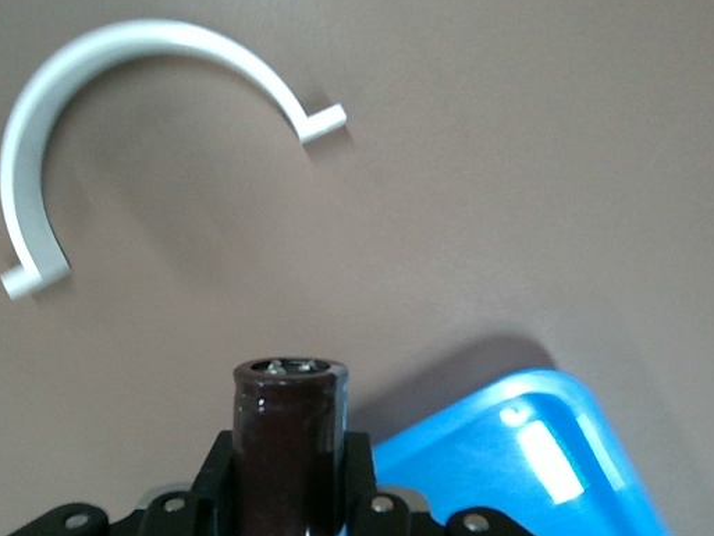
From the camera, how far is the white curved clip at (x=61, y=77)?
a) 0.259 meters
b) 0.544 meters
c) 1.146 meters
a
What distance separates the spot at pixel (x=551, y=68) from the electrolytic capacitor at (x=287, y=460)?
a) 0.253 meters
b) 0.128 meters
a
Give me the depth of the electrolytic capacitor at (x=287, y=460).
a) 0.128 meters
b) 0.046 meters
c) 0.076 meters
a
What distance is there between the spot at pixel (x=38, y=283) and the white curved clip at (x=61, y=77)?
a) 0.400 meters
b) 0.115 meters
c) 0.214 meters
b
I'd like the distance from the camera to the spot at pixel (x=38, y=283).
a) 0.208 meters
b) 0.294 meters
b
Distance of the spot at pixel (x=151, y=123) from the lens?
a) 0.284 meters
b) 0.144 meters
a
Could you estimate how far the spot at pixel (x=464, y=501) is from the camera?
a) 0.330 meters
b) 0.499 meters
a
camera to the spot at pixel (x=273, y=322) distance pls
a) 0.306 meters
b) 0.059 meters
c) 0.103 meters
d) 0.177 meters
a
